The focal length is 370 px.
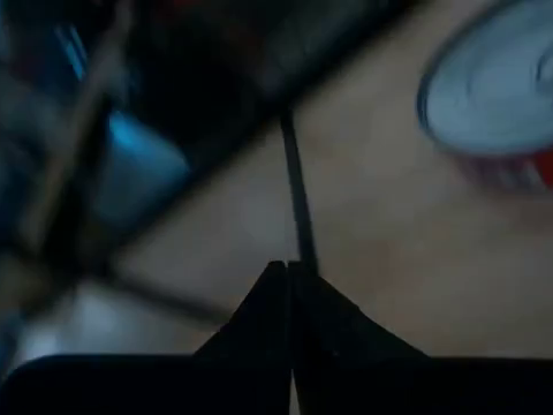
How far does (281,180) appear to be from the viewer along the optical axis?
0.292 m

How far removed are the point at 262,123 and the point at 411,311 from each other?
229mm

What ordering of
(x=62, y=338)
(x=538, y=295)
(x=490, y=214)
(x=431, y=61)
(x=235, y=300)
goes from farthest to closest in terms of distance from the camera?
(x=62, y=338), (x=235, y=300), (x=431, y=61), (x=490, y=214), (x=538, y=295)

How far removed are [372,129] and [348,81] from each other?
0.061 meters

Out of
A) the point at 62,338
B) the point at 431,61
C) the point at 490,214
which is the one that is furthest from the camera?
the point at 62,338

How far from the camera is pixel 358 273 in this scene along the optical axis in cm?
20.4

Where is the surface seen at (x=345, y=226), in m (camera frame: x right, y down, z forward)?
(0.040, 0.011, 0.225)

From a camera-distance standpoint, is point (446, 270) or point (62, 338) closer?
point (446, 270)

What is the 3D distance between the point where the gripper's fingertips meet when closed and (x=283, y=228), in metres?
0.155

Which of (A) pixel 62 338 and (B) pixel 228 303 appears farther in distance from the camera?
(A) pixel 62 338

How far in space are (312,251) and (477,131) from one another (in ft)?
0.371

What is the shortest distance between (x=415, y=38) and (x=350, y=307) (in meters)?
0.238

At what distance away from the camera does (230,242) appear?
304 millimetres

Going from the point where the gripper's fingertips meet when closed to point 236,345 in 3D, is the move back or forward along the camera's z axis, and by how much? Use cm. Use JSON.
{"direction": "back", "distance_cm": 5.1}

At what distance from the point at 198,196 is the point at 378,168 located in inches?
8.31

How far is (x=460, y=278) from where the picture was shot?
0.166 metres

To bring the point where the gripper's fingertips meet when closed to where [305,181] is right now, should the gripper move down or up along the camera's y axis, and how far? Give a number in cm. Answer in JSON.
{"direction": "up", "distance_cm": 3.8}

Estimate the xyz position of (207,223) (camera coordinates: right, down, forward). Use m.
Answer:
(-0.065, 0.015, 0.346)

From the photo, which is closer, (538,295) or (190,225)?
(538,295)

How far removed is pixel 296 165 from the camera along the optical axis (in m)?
0.287

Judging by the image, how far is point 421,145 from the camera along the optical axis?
0.213 m

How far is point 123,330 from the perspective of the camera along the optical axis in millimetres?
370

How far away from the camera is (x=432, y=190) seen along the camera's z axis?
195mm

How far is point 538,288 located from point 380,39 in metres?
0.207

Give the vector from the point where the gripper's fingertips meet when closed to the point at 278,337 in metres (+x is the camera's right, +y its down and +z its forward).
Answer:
(-0.003, 0.002, -0.048)

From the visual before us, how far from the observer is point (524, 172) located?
6.03 inches

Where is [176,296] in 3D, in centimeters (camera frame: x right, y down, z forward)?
(-8.9, 8.0, 32.6)
